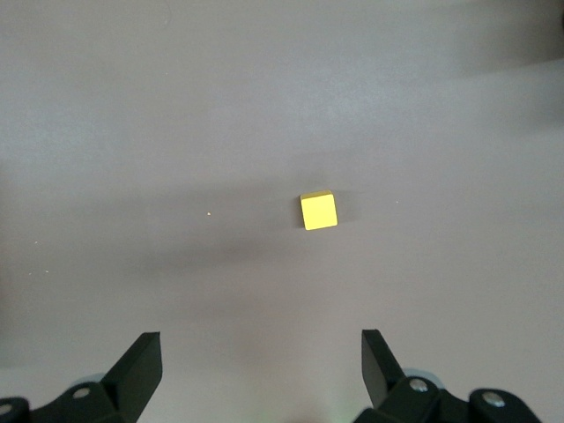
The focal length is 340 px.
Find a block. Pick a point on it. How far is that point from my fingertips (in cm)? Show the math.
Where the fingertips would meet: pixel (261, 337), depth ≈ 16.4 cm
Block: pixel (317, 211), depth ≈ 54.1 cm
Ahead = object depth - fingertip depth = 54.1 - 16.4 = 37.7 cm
Right of the fingertips ≈ 6.4 cm
Down from the fingertips ≈ -6.1 cm
Straight-line distance = sqrt(ahead^2 + right^2 + down^2) = sqrt(37.7^2 + 6.4^2 + (-6.1)^2) = 38.7 cm
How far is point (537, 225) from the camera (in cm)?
56.5
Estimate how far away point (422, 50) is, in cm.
51.2
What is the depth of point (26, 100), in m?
0.549
